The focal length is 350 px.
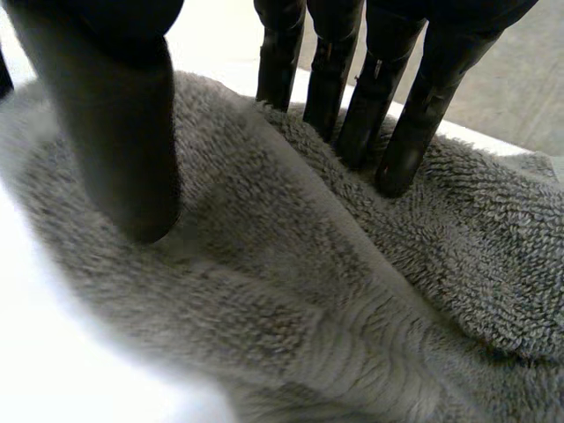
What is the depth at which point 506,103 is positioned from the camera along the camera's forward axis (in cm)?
54.9

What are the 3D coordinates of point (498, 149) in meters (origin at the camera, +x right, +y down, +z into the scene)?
(0.339, -0.092, 0.533)

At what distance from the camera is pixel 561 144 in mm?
510

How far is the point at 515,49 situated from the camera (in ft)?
1.719

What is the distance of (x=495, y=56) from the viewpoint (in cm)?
54.5

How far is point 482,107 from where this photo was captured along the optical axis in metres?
0.575

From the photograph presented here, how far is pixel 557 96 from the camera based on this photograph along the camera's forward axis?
50.2 centimetres

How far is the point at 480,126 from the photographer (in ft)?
1.909

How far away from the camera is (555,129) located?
1.676 feet

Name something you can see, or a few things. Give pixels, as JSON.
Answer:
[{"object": "towel", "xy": [308, 292]}]
